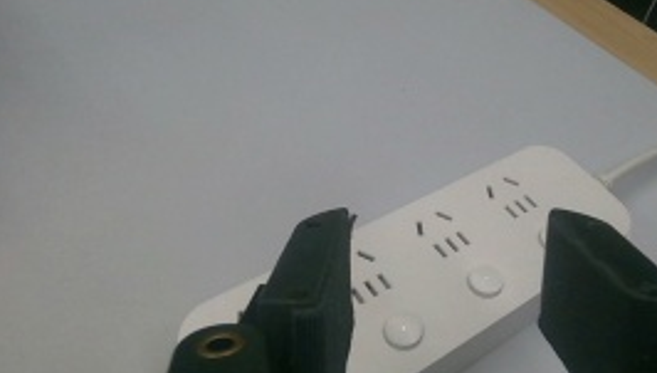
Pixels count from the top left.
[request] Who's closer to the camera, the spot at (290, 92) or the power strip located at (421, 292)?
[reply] the power strip located at (421, 292)
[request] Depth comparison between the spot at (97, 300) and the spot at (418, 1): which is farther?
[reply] the spot at (418, 1)
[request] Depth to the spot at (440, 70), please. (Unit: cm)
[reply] 36.2 cm
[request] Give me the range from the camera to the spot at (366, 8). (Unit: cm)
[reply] 41.1 cm
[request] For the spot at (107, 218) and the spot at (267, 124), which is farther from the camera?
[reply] the spot at (267, 124)
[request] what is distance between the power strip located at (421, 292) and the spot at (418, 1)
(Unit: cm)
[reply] 28.4 cm
